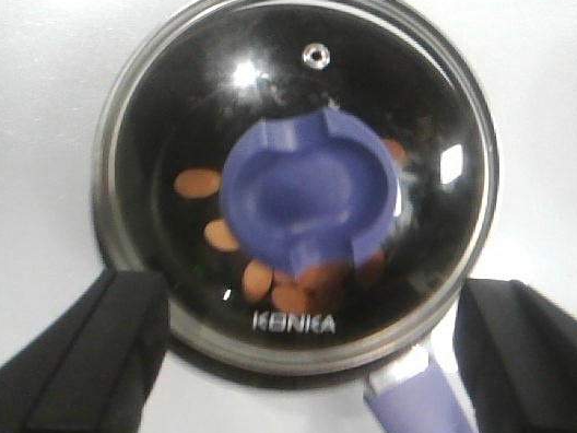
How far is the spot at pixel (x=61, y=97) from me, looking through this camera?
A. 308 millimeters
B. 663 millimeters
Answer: A.
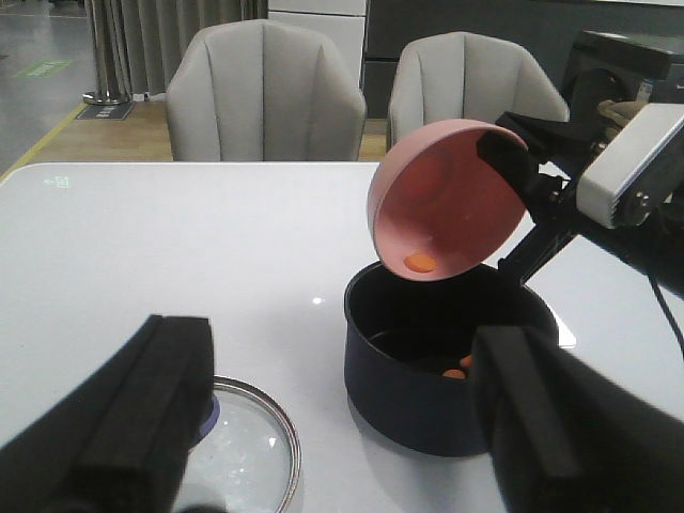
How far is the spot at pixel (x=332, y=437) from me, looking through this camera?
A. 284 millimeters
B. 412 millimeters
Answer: B.
